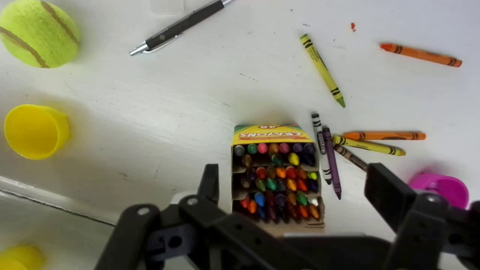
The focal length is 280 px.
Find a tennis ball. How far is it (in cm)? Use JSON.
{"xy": [39, 30], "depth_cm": 24.5}
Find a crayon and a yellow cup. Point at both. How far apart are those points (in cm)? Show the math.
Crayon: at (312, 51), depth ≈ 28.7 cm
Yellow cup: at (35, 125), depth ≈ 30.5 cm
Gap in the image plane ≈ 31.1 cm
Depth gap = 30.5 - 28.7 = 1.8 cm
Distance = √(gap in the image plane² + depth gap²) = √(31.1² + 1.8²) = 31.2 cm
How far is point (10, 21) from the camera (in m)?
0.241
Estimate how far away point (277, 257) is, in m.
0.075
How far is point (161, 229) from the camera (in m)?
0.108
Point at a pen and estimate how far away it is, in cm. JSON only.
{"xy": [169, 34], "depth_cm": 28.8}
